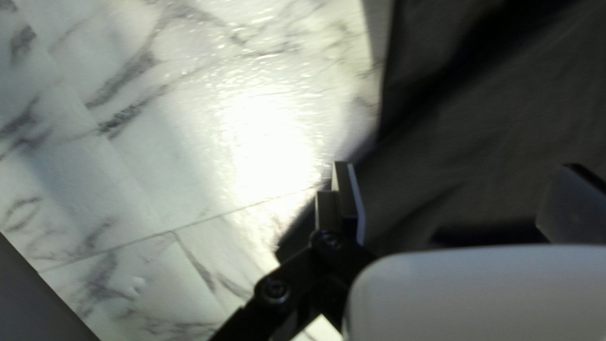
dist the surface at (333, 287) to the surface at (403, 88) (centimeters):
16.5
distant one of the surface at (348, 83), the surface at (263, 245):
surface at (263, 245)
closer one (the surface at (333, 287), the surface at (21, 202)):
surface at (333, 287)
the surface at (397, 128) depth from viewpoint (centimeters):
24.4
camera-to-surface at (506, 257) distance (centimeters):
8.0
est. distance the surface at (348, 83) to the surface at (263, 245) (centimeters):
15.4
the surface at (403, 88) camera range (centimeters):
23.0
